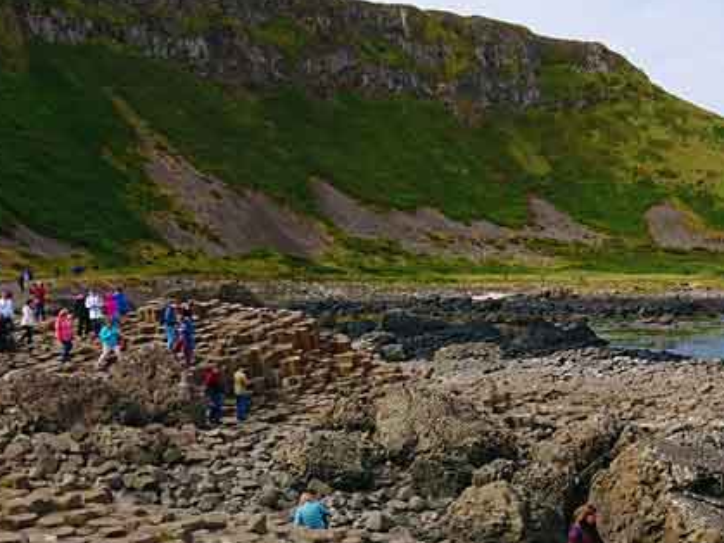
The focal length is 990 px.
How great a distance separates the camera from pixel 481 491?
17.2m

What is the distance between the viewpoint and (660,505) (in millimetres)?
15999

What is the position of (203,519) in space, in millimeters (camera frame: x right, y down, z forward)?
(-2481, 3944, 15950)

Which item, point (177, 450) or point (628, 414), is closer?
point (177, 450)

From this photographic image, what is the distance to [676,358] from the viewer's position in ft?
143

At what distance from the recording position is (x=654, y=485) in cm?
1657

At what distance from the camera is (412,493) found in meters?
20.5

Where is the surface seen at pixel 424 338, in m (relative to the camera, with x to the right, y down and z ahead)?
(3.45, 3.67, 54.26)

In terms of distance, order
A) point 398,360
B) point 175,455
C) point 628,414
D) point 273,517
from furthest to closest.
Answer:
point 398,360 > point 628,414 > point 175,455 > point 273,517

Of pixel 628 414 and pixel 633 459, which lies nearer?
pixel 633 459

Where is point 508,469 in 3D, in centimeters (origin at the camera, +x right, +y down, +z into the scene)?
(299, 404, 1979)

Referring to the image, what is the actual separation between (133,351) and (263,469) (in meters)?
7.83

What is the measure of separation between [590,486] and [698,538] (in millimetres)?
4218

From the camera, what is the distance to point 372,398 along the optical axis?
2642 cm

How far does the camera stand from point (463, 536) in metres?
16.6

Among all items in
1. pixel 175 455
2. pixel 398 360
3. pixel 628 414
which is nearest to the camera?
pixel 175 455

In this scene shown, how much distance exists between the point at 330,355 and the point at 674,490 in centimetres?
1690

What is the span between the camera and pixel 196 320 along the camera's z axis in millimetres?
33953

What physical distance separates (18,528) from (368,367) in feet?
59.0

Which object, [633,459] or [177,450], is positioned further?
[177,450]

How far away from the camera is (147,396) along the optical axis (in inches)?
1027

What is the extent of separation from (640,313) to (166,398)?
5642 cm

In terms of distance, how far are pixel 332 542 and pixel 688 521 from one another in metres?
5.69
